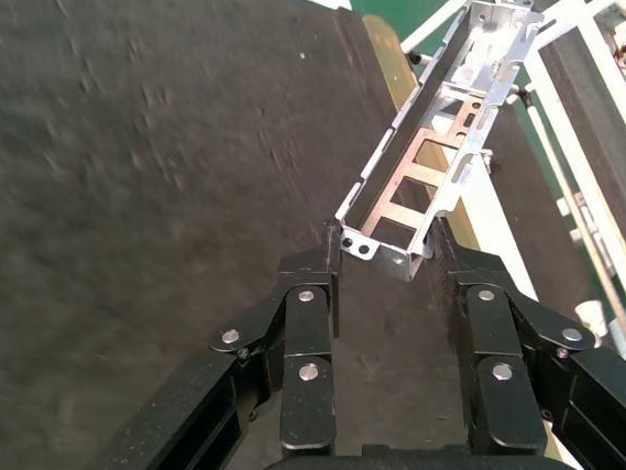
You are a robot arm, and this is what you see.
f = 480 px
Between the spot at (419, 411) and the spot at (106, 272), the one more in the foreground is the spot at (106, 272).
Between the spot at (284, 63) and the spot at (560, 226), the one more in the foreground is the spot at (284, 63).
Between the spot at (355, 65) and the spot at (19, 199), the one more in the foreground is the spot at (19, 199).
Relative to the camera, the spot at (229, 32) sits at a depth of 295 millimetres.
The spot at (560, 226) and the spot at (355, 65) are 1325 millimetres apart.
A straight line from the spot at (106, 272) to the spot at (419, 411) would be 183 millimetres long.
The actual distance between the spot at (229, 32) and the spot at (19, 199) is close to 160 millimetres.
